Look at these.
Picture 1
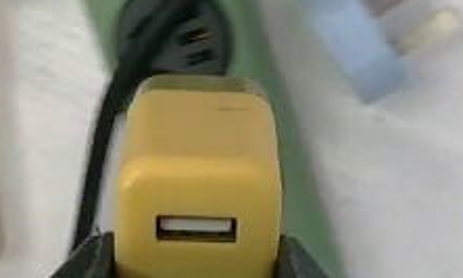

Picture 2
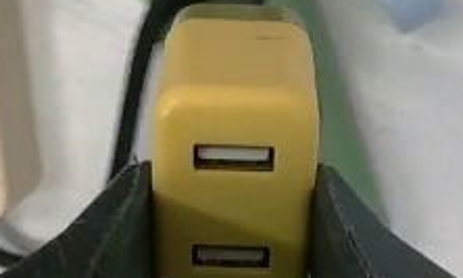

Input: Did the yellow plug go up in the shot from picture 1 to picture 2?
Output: Yes.
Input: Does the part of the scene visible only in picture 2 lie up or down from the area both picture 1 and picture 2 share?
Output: Down.
